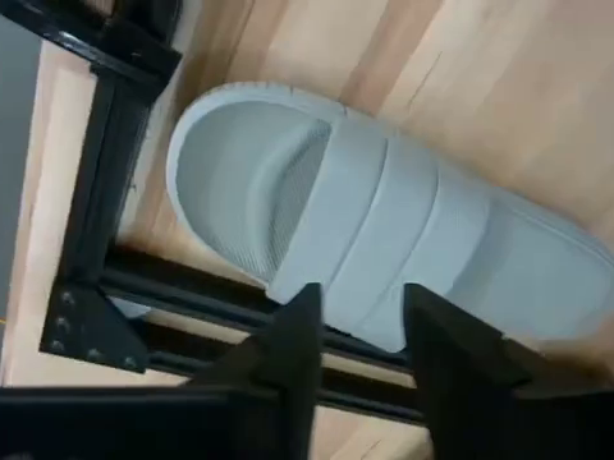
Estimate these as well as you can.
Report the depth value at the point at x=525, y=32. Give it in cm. 17.7 centimeters
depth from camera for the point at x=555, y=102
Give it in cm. 19.6 centimeters
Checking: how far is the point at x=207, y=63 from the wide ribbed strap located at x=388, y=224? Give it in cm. 10.3 centimeters
